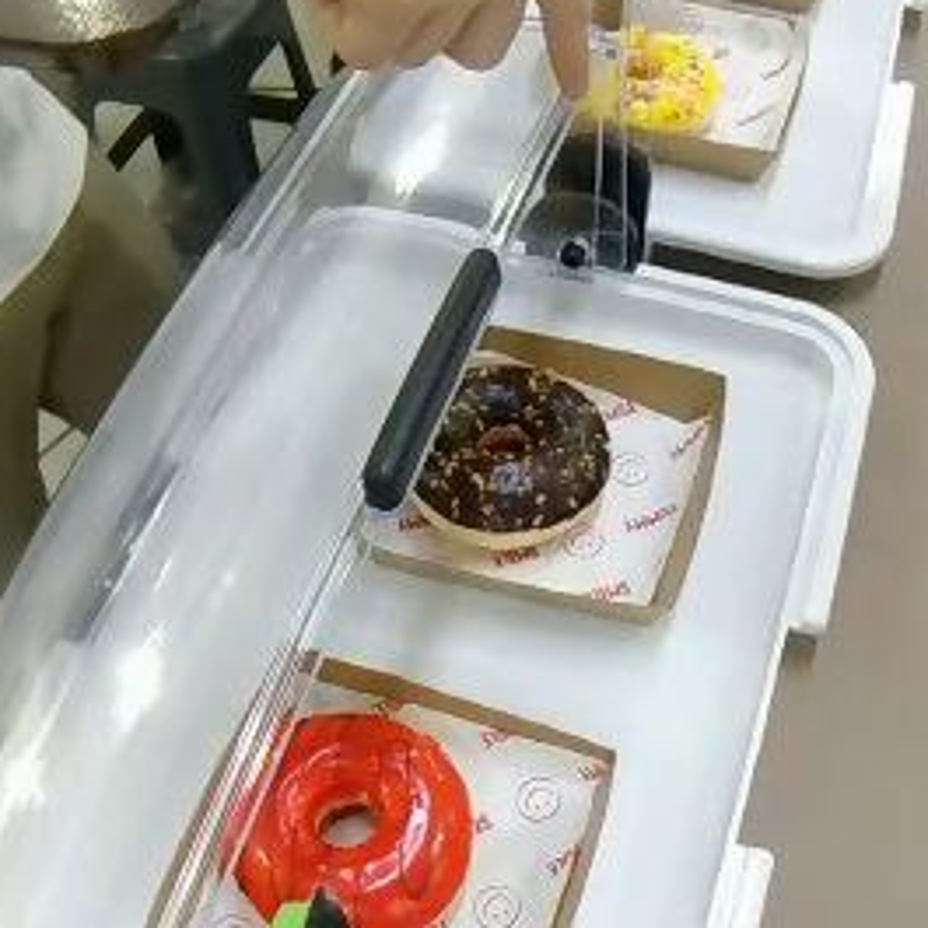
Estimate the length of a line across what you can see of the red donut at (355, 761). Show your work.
Actual size ≈ 7.8 cm
Edge pixels: (267, 800), (469, 860)
Apparent size = √((469 - 267)² + (860 - 800)²) = 211 px
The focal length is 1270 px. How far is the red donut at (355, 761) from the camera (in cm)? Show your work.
Distance = focal length × actual size / apparent size = 1270 × 7.8 / 211 = 46.9 cm
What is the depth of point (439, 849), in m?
0.45
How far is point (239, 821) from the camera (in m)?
0.46
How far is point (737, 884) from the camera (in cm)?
47.0
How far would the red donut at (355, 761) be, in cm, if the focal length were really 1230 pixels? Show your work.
Distance = focal length × actual size / apparent size = 1230 × 7.8 / 211 = 45.5 cm
